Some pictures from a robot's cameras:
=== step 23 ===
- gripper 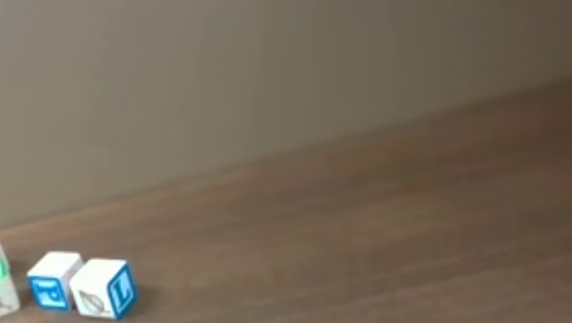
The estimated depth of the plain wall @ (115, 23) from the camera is 0.56 m.
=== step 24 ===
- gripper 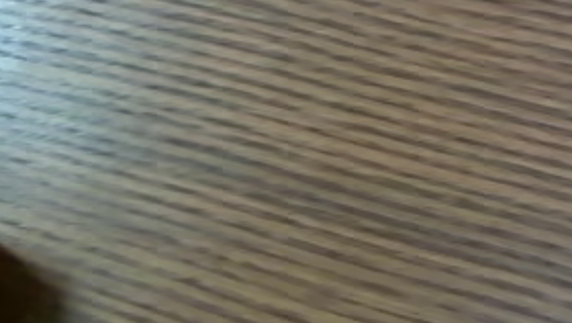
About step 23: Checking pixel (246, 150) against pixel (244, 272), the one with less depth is pixel (244, 272).
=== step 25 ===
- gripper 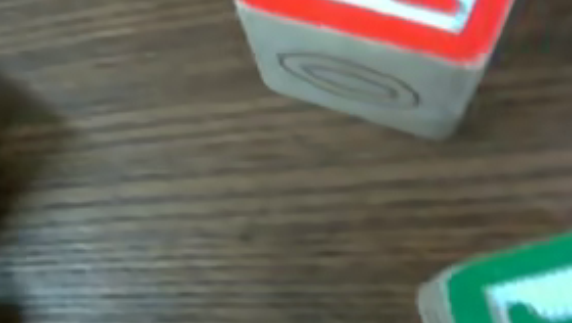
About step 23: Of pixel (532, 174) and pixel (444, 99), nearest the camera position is pixel (532, 174).
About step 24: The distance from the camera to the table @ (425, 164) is 0.10 m.
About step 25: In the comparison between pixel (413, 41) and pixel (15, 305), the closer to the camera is pixel (413, 41).
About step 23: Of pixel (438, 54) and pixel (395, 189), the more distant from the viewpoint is pixel (438, 54).
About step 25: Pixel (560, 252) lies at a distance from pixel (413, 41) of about 0.03 m.
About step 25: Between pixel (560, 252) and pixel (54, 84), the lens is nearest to pixel (560, 252).
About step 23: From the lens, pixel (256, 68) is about 0.61 m away.
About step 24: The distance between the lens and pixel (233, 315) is 0.10 m.
